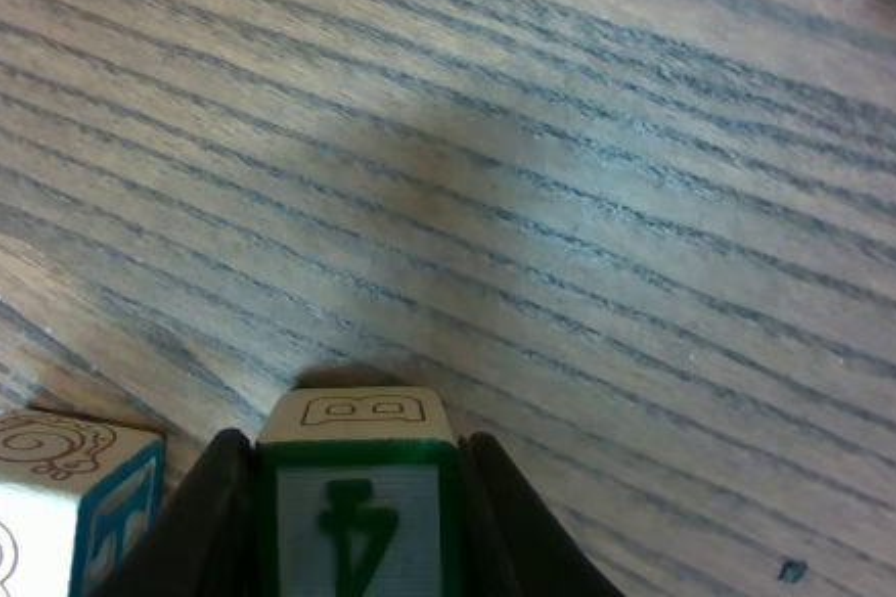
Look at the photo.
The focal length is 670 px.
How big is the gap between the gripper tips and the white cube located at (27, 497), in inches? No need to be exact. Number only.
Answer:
2
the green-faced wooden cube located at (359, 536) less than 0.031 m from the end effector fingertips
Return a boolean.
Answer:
True
